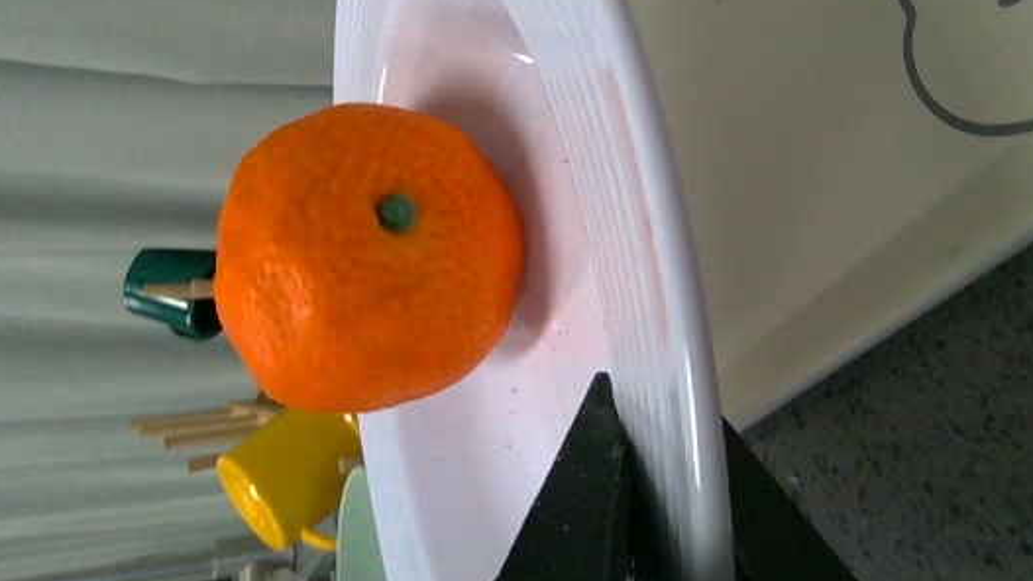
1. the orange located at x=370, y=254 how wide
To grasp the orange located at x=370, y=254, the gripper must open about 2.3 in.
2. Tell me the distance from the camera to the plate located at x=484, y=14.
Measured from the camera, the plate located at x=484, y=14 is 6.1 in away.
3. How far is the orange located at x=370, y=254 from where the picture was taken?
The range from the camera to the orange located at x=370, y=254 is 5.5 in.
